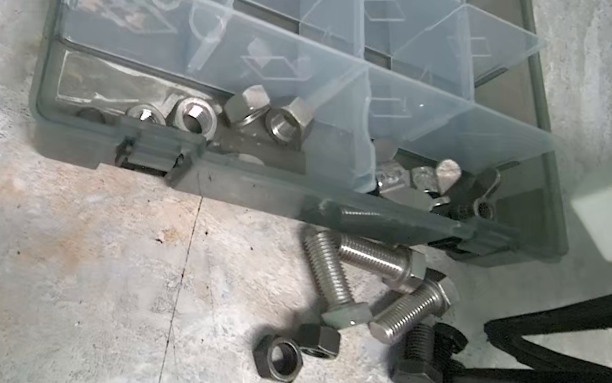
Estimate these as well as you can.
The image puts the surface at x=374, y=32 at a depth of 32.5 cm.
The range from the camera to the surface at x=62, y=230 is 18.8 cm.
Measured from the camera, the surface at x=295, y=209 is 24.2 cm away.
